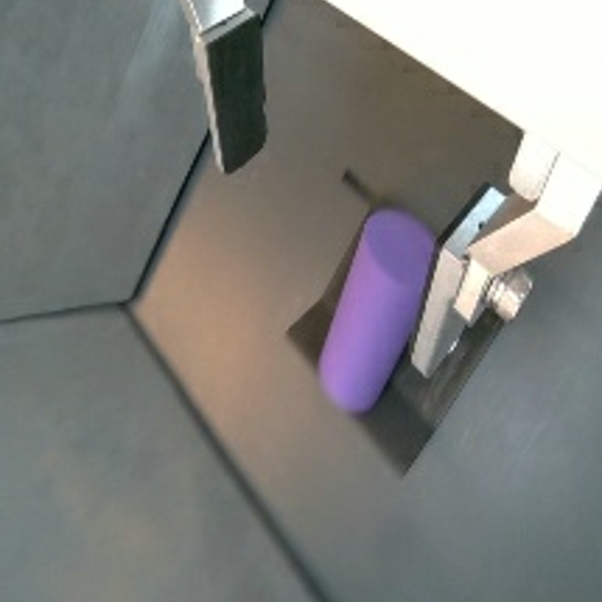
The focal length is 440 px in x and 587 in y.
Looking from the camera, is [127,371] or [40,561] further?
[127,371]

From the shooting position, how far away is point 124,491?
38.1cm

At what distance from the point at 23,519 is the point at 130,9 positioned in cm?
33.9

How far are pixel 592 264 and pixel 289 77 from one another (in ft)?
0.868

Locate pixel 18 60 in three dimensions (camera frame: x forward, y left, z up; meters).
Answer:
(0.384, 0.246, 0.157)

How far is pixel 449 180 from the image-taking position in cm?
32.9

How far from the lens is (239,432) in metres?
0.404

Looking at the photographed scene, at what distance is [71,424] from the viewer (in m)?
0.404

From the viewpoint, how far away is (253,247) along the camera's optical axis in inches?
15.90

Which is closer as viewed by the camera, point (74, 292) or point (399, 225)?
point (399, 225)

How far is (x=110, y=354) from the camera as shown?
44.2 cm

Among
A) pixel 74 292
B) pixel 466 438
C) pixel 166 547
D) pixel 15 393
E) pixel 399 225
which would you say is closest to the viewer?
pixel 399 225

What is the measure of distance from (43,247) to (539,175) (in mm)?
458

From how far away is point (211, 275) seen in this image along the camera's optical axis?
0.424 meters

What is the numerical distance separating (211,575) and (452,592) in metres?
0.191

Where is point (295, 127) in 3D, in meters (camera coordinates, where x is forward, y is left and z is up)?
(0.389, 0.005, 0.115)

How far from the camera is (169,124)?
415 millimetres

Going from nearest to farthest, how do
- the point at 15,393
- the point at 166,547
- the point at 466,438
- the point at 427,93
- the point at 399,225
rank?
the point at 399,225 < the point at 466,438 < the point at 427,93 < the point at 166,547 < the point at 15,393

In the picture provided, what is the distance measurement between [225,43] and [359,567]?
0.314 m

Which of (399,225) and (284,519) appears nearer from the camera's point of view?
(399,225)

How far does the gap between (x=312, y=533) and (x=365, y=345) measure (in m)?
0.162

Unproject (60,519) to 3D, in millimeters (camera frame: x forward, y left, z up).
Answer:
(365, 204, -139)

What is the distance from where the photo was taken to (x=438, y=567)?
0.322 m
